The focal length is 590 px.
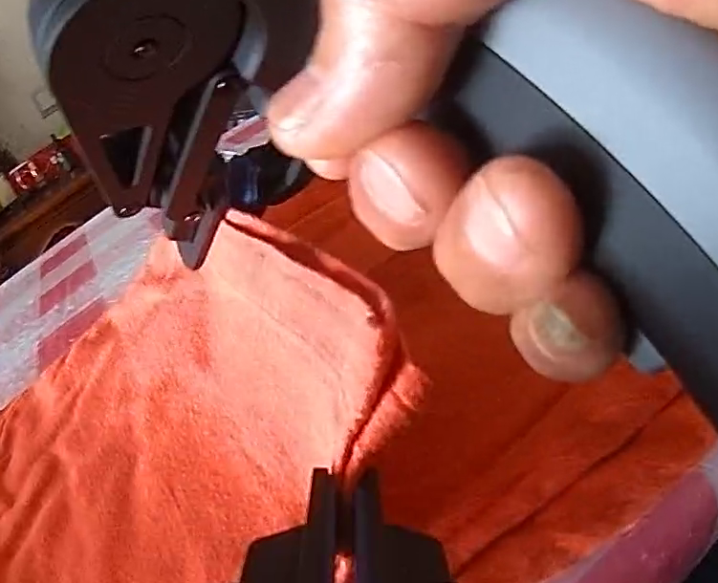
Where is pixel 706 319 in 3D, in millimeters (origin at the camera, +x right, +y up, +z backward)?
(43, -3, -64)

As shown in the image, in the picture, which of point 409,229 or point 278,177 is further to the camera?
point 278,177

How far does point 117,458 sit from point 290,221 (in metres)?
0.135

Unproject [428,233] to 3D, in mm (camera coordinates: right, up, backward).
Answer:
(10, 9, -86)

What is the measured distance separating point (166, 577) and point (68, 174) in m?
1.277

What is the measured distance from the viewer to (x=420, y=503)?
0.438ft

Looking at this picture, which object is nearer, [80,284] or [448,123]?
[448,123]

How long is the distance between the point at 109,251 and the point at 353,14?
0.424 metres

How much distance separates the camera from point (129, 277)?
37.4 centimetres

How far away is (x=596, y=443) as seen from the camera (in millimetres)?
126

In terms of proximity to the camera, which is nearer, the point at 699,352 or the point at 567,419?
the point at 699,352

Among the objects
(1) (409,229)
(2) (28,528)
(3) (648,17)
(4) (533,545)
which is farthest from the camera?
(2) (28,528)

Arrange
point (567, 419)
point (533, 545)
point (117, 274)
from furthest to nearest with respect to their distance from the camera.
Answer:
point (117, 274) > point (567, 419) > point (533, 545)

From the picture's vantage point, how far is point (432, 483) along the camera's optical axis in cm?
13.7

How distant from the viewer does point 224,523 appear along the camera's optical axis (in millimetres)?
155

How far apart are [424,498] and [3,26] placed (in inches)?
67.28

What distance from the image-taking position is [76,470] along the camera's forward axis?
200 mm

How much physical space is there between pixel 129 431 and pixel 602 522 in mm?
166

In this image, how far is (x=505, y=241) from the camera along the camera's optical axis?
73 mm

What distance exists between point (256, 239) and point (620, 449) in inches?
5.14

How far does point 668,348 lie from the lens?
0.229 ft

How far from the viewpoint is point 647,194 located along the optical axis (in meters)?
0.066

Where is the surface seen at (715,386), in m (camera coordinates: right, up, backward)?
(0.046, -0.011, -0.065)
